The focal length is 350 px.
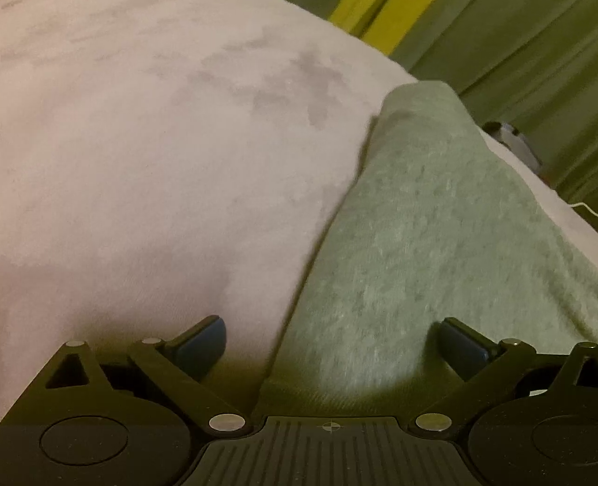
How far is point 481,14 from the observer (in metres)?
0.816

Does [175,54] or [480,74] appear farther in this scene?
[480,74]

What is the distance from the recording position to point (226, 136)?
20.7cm

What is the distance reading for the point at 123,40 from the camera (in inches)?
8.29

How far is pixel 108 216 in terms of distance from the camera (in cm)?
15.0

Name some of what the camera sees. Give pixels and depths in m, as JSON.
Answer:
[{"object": "pink bed cover", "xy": [142, 138], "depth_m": 0.179}]

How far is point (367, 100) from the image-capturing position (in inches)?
12.28

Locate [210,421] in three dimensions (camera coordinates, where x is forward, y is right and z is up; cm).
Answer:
(6.3, -1.9, -3.6)

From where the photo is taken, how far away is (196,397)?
72 mm

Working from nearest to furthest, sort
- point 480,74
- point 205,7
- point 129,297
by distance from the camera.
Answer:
point 129,297 < point 205,7 < point 480,74

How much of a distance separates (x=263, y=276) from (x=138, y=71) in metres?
0.165

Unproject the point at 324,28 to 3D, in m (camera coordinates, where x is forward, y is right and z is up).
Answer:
(0.369, 0.025, 0.261)

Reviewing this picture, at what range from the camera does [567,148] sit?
3.564ft

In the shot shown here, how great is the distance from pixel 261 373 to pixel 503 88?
1293 millimetres

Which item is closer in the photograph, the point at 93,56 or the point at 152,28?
the point at 93,56

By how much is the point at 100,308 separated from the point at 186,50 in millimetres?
202

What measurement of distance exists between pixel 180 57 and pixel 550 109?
134.8 cm

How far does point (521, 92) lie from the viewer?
1000 mm
